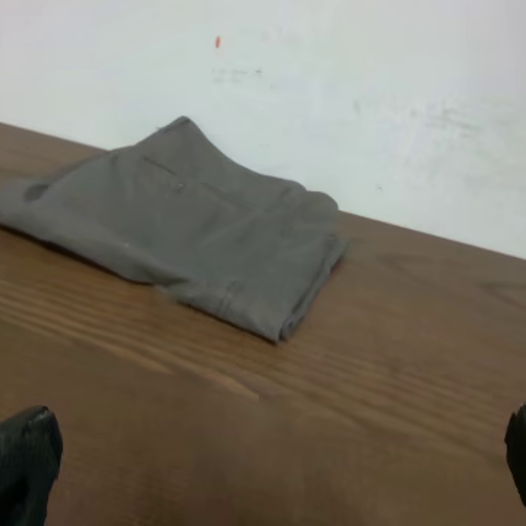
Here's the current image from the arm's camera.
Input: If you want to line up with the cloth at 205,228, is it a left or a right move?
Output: left
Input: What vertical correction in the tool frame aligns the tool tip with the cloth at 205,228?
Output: down 94 millimetres
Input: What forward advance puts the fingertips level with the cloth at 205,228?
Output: ~344 millimetres
